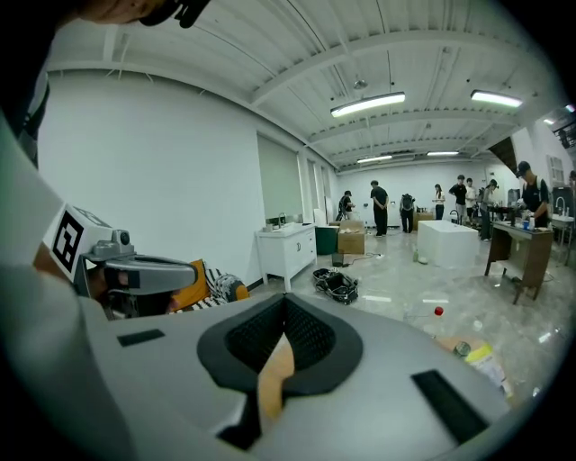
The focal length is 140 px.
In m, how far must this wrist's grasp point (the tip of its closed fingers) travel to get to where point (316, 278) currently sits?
1.815

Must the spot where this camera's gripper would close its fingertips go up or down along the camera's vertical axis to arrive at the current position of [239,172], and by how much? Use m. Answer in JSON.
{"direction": "up", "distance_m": 0.784}

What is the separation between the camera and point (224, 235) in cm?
151.7

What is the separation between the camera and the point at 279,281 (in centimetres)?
198.6

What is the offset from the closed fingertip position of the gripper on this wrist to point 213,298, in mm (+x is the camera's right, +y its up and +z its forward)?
(-602, -549, 871)

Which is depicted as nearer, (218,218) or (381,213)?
(218,218)

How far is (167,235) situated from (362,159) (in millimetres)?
5355

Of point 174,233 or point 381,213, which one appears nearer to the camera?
point 174,233

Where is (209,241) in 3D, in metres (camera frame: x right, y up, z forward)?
(-0.847, -0.165, 1.363)

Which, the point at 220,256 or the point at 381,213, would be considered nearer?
the point at 220,256

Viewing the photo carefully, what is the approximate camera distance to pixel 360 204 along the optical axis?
199.06 inches

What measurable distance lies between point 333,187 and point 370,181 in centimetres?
151.1

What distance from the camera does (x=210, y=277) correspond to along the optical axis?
109.1cm

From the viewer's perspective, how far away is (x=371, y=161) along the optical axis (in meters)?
4.303

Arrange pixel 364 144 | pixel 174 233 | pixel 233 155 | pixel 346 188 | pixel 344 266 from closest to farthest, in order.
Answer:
pixel 174 233 < pixel 233 155 < pixel 344 266 < pixel 364 144 < pixel 346 188

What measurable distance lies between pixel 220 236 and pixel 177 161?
0.932m

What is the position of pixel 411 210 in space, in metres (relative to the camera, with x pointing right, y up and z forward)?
(4.035, 0.533, 3.427)

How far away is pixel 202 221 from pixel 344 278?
5.993ft

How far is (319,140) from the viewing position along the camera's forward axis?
2.888 meters

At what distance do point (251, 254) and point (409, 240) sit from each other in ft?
12.872

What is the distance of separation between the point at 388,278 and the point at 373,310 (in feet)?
2.379

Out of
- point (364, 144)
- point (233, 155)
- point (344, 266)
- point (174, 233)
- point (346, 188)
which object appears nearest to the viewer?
point (174, 233)

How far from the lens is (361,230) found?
107.10 inches

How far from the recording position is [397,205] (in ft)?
14.033

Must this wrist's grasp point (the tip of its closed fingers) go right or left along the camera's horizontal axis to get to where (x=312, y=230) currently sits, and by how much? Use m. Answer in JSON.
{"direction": "right", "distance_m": 0.464}

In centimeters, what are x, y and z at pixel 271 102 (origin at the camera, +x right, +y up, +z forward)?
(-24.6, 202.7, 173.2)

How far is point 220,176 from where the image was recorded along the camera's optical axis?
147.7 cm
